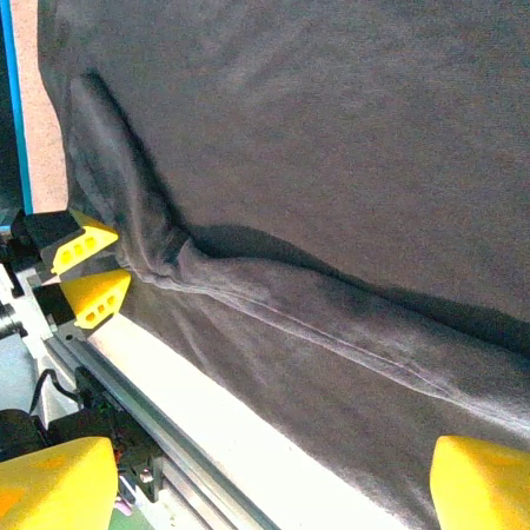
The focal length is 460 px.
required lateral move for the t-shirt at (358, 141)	right
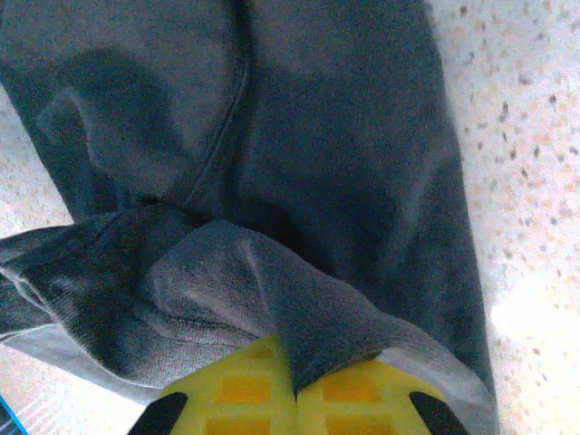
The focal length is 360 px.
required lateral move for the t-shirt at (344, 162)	right
